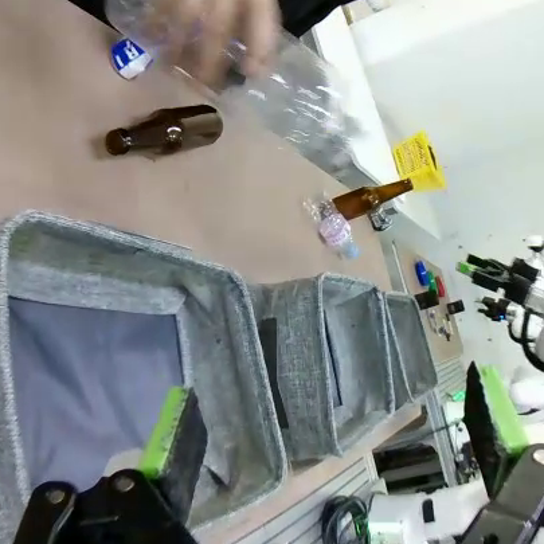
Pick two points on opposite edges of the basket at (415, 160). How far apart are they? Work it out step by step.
Physical size ~ 29.8 cm
Edges: (406, 139), (428, 190)
Apparent size = sqrt((428 - 406)**2 + (190 - 139)**2) = 56 px
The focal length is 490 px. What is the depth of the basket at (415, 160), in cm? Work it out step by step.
Distance = focal length * physical size / apparent size = 490 * 29.8 / 56 = 260.8 cm
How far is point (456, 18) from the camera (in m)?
2.126
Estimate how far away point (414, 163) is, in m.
2.424
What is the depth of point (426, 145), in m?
2.468
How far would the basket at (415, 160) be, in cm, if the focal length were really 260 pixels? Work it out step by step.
Distance = focal length * physical size / apparent size = 260 * 29.8 / 56 = 138.4 cm
